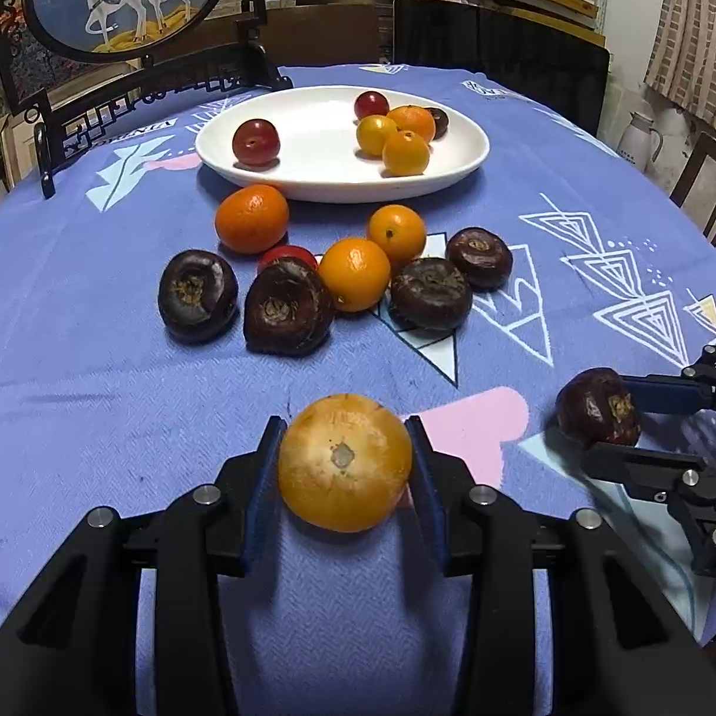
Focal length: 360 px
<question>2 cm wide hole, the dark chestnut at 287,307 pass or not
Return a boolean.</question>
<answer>False</answer>
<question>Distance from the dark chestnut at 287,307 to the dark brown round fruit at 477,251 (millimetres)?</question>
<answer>Around 110 mm.</answer>
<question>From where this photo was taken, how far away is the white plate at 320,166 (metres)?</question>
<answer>Close to 0.272 m.</answer>
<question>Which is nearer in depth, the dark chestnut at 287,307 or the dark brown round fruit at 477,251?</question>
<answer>It's the dark chestnut.</answer>
